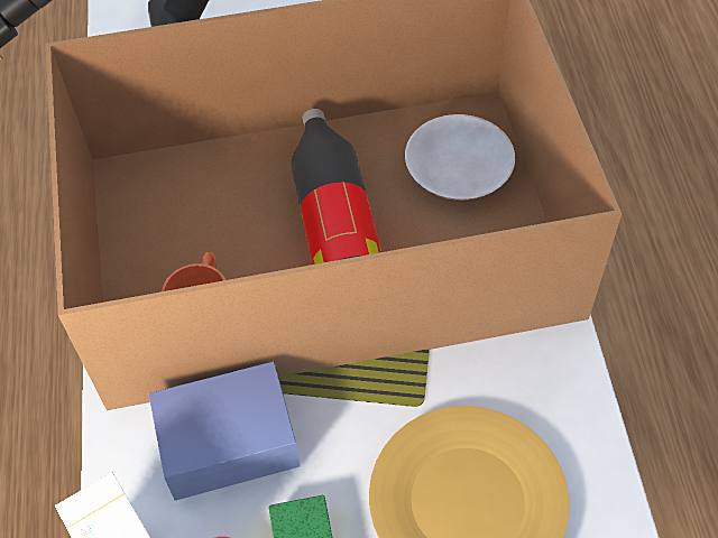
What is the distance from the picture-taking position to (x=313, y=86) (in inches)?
55.90

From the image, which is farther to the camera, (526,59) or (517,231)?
(526,59)

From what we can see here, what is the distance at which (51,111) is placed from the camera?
1.210 metres

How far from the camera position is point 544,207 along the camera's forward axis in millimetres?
1375

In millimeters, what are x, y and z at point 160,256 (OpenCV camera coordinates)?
(-259, -17, 1356)

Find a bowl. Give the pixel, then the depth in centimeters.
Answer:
[460, 157], 143.3 centimeters

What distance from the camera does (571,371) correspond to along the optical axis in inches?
49.28

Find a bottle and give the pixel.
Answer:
(331, 194)

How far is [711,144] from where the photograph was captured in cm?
224.5

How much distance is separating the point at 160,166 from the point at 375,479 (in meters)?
0.554

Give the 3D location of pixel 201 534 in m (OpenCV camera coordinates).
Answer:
(-0.175, 0.295, 1.150)

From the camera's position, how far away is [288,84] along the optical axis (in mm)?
1407

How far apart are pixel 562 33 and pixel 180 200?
4.419 ft

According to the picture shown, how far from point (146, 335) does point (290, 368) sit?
0.197m

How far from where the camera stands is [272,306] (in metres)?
1.121

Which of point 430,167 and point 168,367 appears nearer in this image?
point 168,367

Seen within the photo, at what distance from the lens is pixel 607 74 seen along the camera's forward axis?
236.6 cm

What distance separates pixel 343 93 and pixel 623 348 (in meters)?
0.842

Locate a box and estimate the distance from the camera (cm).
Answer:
[223, 430], 114.2 cm

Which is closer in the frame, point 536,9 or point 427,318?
point 427,318
